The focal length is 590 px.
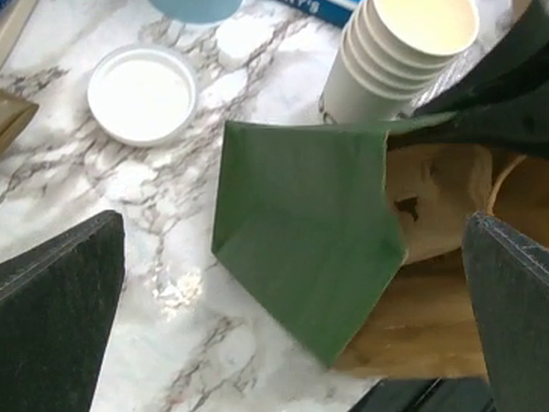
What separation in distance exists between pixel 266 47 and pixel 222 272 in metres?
0.238

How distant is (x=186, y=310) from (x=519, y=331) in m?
0.393

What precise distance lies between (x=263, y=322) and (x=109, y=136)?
20.5 cm

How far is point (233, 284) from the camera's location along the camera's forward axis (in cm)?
49.5

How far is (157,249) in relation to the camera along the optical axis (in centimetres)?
49.2

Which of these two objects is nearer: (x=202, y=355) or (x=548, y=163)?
(x=548, y=163)

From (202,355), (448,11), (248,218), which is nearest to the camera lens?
(248,218)

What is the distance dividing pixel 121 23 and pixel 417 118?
39.2 centimetres

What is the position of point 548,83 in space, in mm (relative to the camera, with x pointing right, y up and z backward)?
(88, 39, -180)

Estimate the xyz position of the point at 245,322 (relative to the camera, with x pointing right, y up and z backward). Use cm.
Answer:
(-2.2, -9.2, -48.7)

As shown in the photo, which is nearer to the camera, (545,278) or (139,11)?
(545,278)

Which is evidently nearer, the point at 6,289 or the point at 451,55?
the point at 6,289

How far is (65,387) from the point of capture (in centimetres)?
12.0

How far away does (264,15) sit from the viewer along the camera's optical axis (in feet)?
1.993

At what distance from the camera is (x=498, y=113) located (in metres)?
0.217

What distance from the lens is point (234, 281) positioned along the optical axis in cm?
49.6

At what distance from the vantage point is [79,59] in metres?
0.538

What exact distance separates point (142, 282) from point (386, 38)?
266 millimetres

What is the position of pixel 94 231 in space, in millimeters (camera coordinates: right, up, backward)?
(-39, -5, -131)

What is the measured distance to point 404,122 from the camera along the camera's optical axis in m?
0.255

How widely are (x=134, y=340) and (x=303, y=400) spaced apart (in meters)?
0.138

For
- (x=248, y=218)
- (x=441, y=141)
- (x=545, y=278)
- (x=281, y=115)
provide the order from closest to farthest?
(x=545, y=278) → (x=441, y=141) → (x=248, y=218) → (x=281, y=115)

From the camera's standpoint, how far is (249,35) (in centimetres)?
59.4
